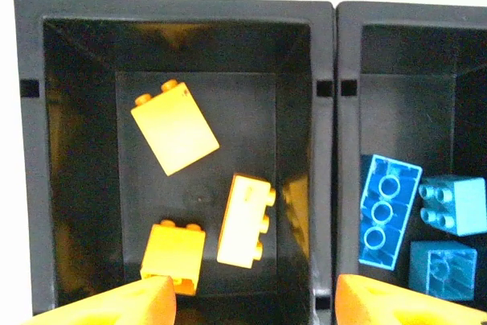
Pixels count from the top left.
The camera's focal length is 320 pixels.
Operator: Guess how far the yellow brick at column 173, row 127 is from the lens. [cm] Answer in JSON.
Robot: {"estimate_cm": 16.4}
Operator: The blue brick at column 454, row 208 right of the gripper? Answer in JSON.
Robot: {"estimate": true}
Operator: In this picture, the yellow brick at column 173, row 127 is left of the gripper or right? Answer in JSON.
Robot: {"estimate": "left"}
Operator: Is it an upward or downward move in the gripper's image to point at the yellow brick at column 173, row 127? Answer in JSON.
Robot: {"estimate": "up"}
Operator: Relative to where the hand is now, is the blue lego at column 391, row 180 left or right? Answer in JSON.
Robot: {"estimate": "right"}
